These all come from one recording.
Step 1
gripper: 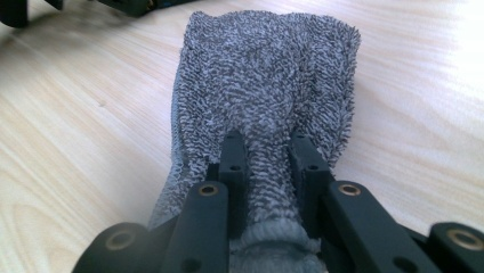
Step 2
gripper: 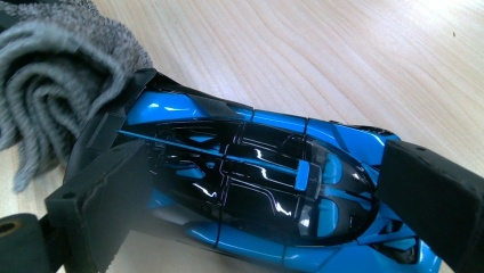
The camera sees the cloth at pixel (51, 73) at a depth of 10.2 cm.
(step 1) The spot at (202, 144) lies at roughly 9.7 cm from the camera.
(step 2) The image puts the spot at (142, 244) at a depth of 11.2 cm.
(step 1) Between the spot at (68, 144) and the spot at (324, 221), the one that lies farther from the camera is the spot at (68, 144).
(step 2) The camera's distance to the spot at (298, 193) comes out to 8.7 cm.
